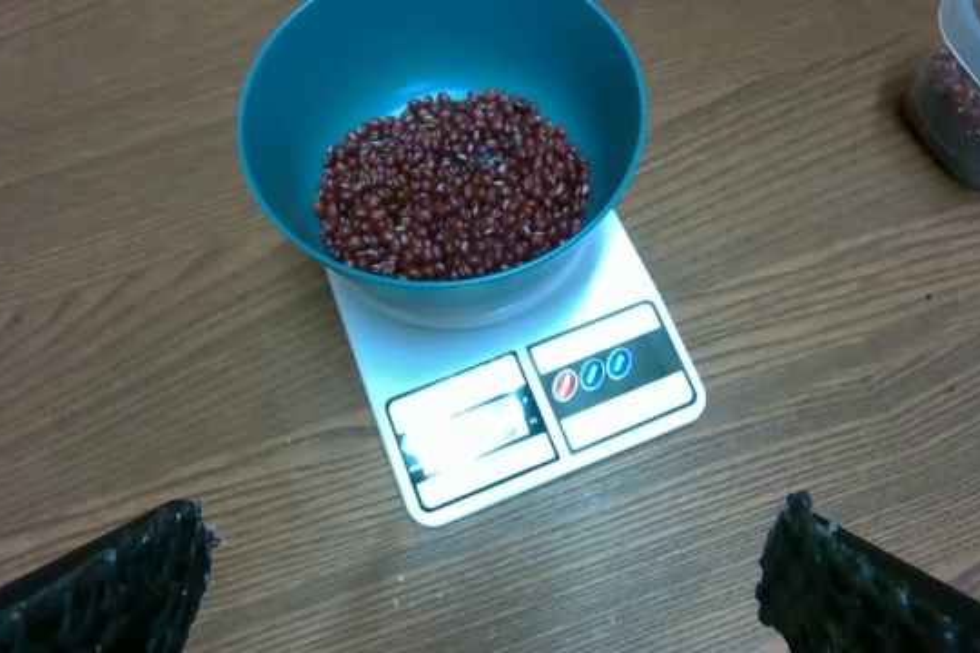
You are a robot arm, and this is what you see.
Operator here: in the gripper camera, should I jog up or down to aim at the bowl seen at (x=267, y=91)?
A) up
B) down
A
How close are the fingertips to the scale seen at (x=657, y=311), distance-wise?
A) 22.0cm
B) 38.2cm
C) 12.7cm
D) 66.1cm
A
On which side, left or right, of the fingers is the bowl seen at (x=267, y=91)?
A) left
B) right
A
How far ahead of the fingertips, along the gripper's axis, is the bowl seen at (x=267, y=91)?
A) 20.2cm
B) 40.2cm
A
